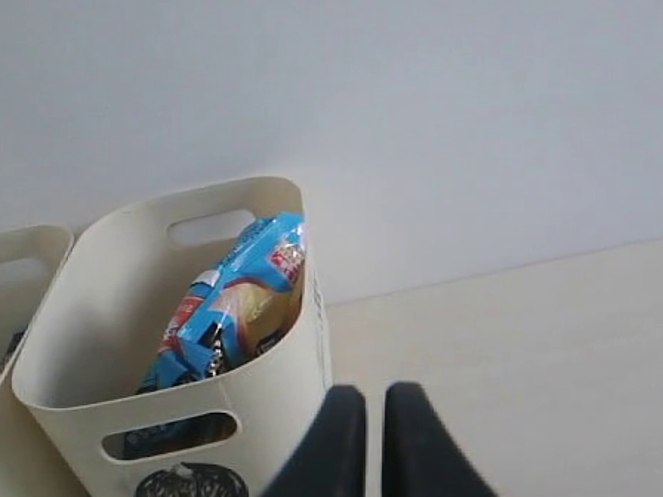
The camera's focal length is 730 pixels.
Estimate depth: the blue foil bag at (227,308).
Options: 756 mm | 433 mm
433 mm

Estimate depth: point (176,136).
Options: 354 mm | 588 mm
588 mm

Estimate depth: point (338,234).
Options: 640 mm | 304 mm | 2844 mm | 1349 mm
640 mm

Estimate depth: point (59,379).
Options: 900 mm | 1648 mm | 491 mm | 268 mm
491 mm

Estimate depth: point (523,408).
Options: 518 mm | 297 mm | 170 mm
518 mm

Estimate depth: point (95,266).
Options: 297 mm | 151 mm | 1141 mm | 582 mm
582 mm

